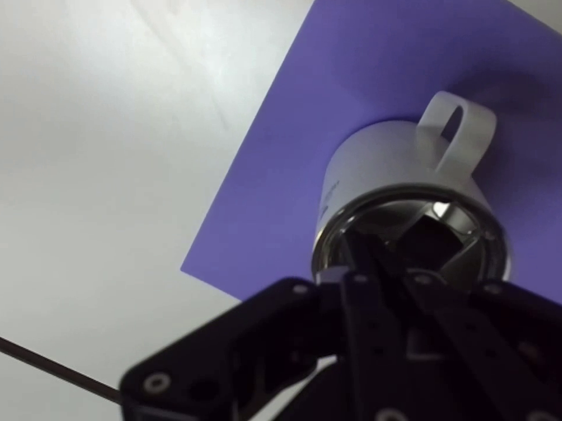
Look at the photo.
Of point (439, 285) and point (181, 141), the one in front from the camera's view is point (439, 285).
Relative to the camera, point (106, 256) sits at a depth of 35 cm.
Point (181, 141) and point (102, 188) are 8 cm apart.
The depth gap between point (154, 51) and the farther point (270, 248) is 5 cm.
